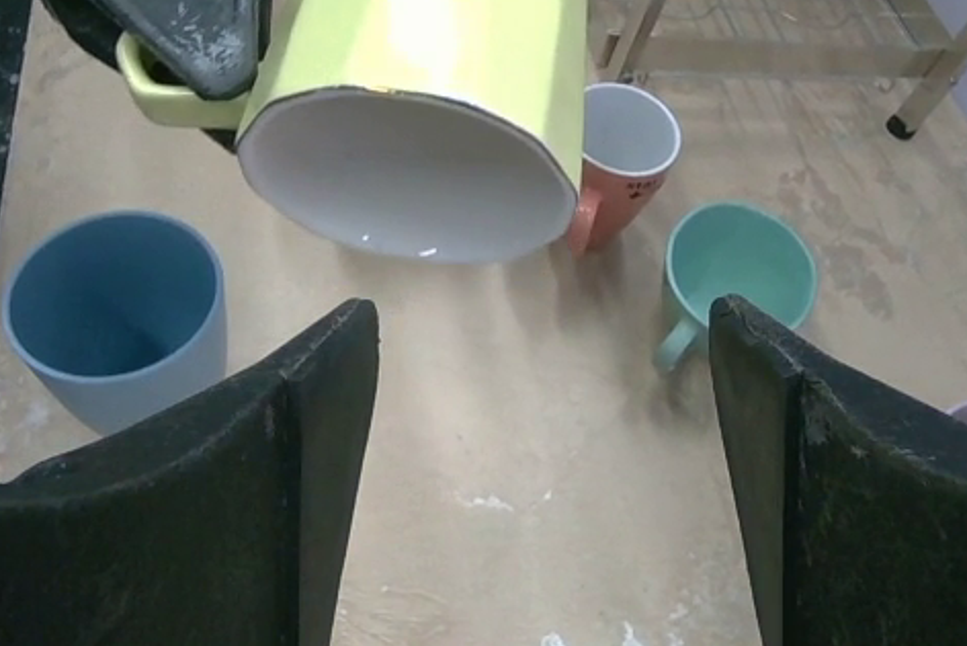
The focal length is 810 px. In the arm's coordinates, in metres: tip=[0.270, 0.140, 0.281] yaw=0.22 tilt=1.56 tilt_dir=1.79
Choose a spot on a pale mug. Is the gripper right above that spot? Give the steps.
Pale mug: at (408, 117)
Going straight down, the gripper lands at: (421, 629)
Error right in the image ≈ -0.030 m
Error up in the image ≈ 0.051 m
Image right, in the arm's axes = (cos(yaw), sin(yaw)) = (cos(0.22), sin(0.22)) = (0.976, 0.218)
Image up, in the arm's axes = (-sin(yaw), cos(yaw)) = (-0.218, 0.976)
Move = error right * image right + error up * image up = -0.030 * (0.976, 0.218) + 0.051 * (-0.218, 0.976) = (-0.040, 0.043) m
New position = tip + move = (0.270, 0.140) + (-0.040, 0.043) = (0.230, 0.183) m
Distance to move = sqrt((-0.040)^2 + 0.043^2) = 0.059 m
Lined up (within 0.02 m)? 0.059 >= 0.02, so no
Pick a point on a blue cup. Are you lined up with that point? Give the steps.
Blue cup: at (113, 308)
Going straight down, the gripper lands at: (421, 629)
Error right in the image ≈ -0.154 m
Error up in the image ≈ 0.114 m
Image right, in the arm's axes = (cos(yaw), sin(yaw)) = (cos(0.22), sin(0.22)) = (0.976, 0.218)
Image up, in the arm's axes = (-sin(yaw), cos(yaw)) = (-0.218, 0.976)
Move = error right * image right + error up * image up = -0.154 * (0.976, 0.218) + 0.114 * (-0.218, 0.976) = (-0.175, 0.078) m
New position = tip + move = (0.270, 0.140) + (-0.175, 0.078) = (0.095, 0.218) m
Distance to move = sqrt((-0.175)^2 + 0.078^2) = 0.192 m
Lined up (within 0.02 m)? 0.192 >= 0.02, so no
